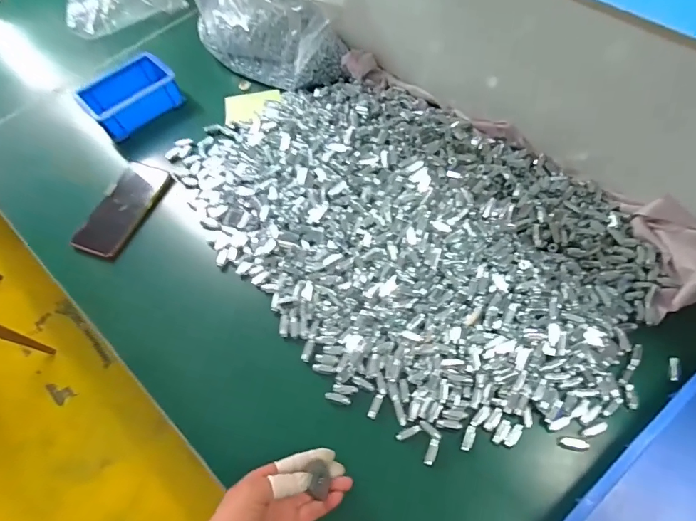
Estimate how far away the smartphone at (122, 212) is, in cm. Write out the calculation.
Edges: (156, 167), (88, 254)
True span parallel to the image plane ≈ 17.1 cm
Span in the image = √((156 − 88)² + (254 − 167)²) = 110 px
Focal length ≈ 420 px
Distance from the camera = focal length × true span / span in the image = 420 × 17.1 / 110 = 65.3 cm
